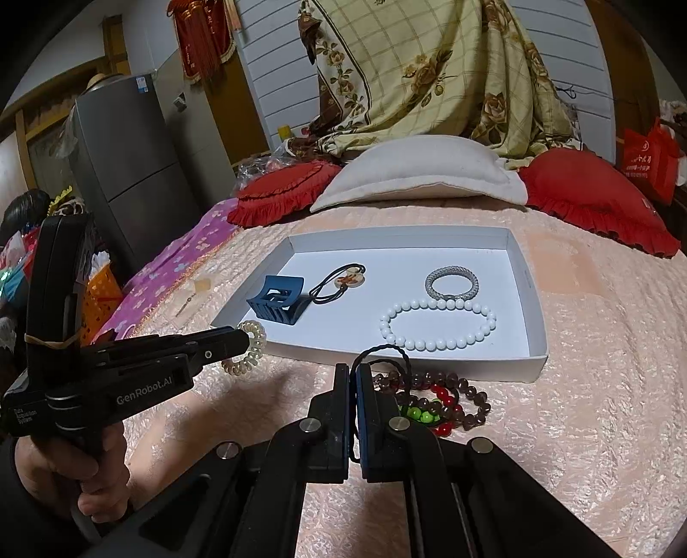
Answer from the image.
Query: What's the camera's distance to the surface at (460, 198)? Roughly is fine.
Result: 45 centimeters
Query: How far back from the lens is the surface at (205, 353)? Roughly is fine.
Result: 15 centimeters
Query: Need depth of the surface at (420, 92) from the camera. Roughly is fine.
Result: 71 centimeters
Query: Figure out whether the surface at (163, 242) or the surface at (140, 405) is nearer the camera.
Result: the surface at (140, 405)
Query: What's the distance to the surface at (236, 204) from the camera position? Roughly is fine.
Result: 87 centimeters
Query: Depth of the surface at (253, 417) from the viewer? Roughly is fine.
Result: 21 centimeters
